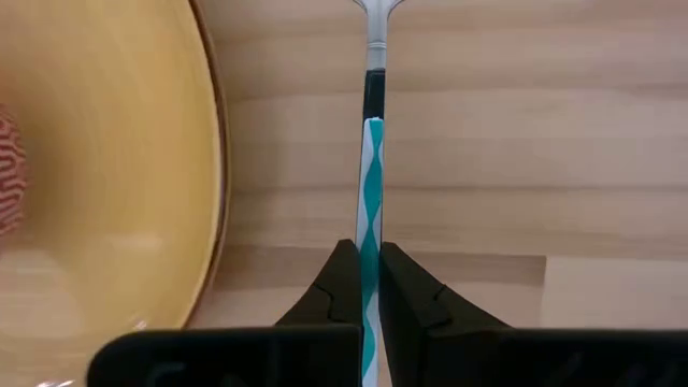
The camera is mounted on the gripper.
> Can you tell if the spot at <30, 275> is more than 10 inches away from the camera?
Nope
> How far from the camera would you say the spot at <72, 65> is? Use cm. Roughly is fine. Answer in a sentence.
The camera sees the spot at <72, 65> at a depth of 15 centimetres.
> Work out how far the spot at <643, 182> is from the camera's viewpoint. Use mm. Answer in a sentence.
The spot at <643, 182> sits 129 millimetres from the camera.
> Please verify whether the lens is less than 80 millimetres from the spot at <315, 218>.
Nope
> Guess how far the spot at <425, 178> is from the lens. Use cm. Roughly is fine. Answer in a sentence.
The spot at <425, 178> is at a depth of 14 centimetres.
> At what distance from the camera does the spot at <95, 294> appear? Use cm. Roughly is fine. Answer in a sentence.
From the viewpoint of this photo, the spot at <95, 294> is 17 centimetres away.
